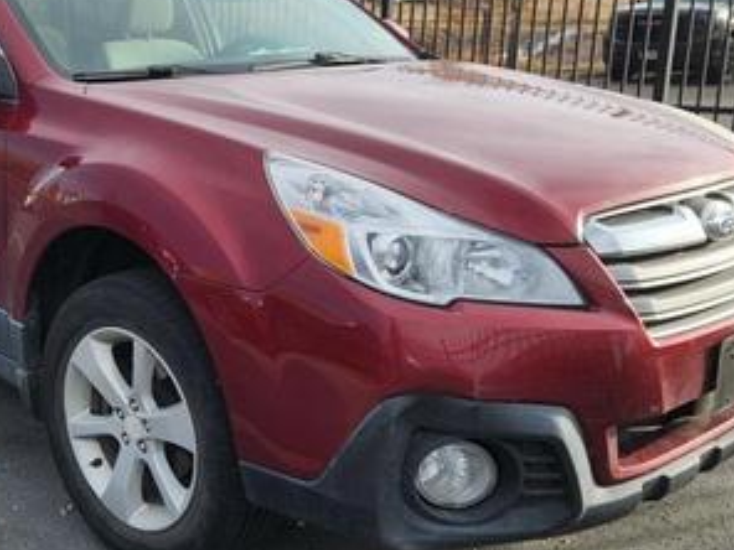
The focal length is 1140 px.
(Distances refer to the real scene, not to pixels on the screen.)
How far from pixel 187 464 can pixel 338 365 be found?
0.68 m

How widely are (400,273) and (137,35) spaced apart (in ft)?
4.97

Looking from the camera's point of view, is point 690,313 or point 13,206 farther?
point 13,206

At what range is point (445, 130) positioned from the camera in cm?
278

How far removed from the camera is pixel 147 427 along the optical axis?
110 inches

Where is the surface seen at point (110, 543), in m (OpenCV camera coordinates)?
(-0.67, 0.71, 2.95)

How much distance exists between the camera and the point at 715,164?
2920 millimetres

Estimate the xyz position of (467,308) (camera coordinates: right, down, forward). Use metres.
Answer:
(0.20, 0.07, 2.32)

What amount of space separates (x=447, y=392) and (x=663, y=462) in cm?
58

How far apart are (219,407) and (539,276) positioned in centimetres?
78

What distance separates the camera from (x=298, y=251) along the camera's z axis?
7.88 ft

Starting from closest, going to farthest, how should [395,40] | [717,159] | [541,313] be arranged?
[541,313] → [717,159] → [395,40]

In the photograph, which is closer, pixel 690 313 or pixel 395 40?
pixel 690 313

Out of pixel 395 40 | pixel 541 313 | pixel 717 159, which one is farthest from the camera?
pixel 395 40

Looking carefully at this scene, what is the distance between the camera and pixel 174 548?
2768 mm

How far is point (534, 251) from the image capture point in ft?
7.83

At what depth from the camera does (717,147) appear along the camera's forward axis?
3086 millimetres

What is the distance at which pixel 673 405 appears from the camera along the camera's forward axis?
2556mm

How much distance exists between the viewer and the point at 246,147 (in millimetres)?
2595

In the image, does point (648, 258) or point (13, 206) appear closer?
point (648, 258)

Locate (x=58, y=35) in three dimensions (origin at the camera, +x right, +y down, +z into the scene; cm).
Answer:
(-91, -70, 325)

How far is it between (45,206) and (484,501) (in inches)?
53.1

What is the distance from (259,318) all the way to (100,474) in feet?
2.81
